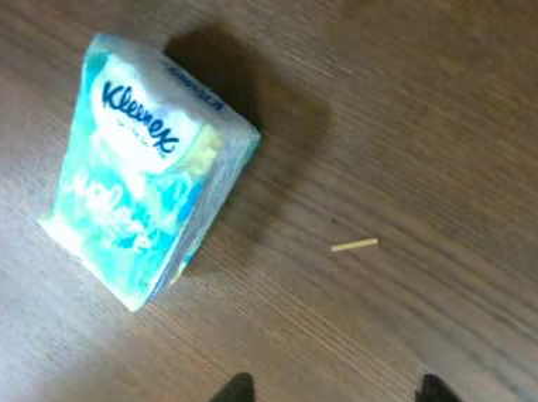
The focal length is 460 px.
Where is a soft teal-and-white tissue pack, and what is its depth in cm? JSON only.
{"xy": [163, 144], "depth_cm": 12.0}
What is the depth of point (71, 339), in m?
0.224
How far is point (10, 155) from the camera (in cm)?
20.3
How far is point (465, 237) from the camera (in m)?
0.136
